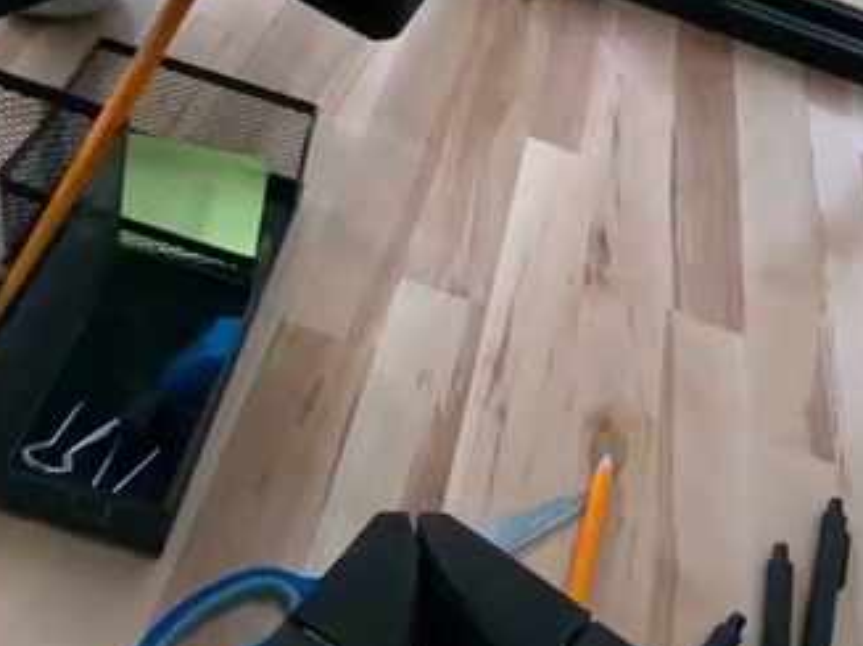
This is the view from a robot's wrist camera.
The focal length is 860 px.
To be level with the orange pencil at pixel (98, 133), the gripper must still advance 0.170 m.
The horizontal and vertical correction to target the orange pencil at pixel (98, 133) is 0.086 m to the left and 0.046 m up.
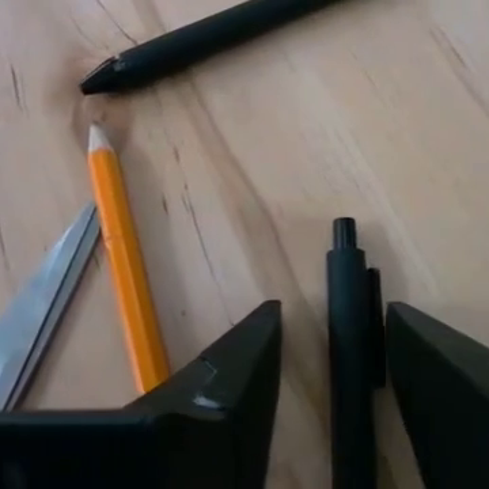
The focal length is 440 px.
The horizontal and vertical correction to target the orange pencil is 0.053 m to the left and 0.015 m up.
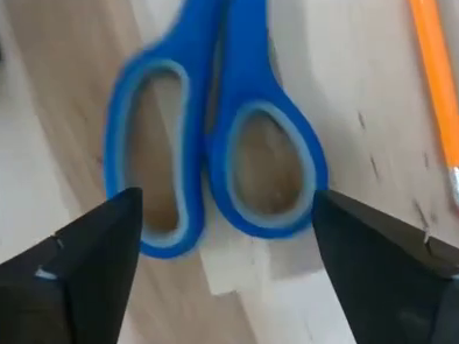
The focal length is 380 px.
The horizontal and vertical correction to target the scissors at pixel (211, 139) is 0.007 m to the left and 0.012 m up.
